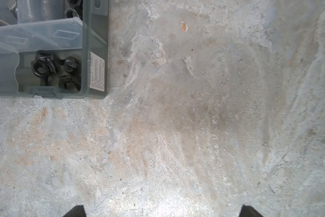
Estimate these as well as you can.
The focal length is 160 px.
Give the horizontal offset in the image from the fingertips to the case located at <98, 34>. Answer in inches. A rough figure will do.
left 3 inches
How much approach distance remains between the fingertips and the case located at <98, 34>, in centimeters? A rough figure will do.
14 centimeters
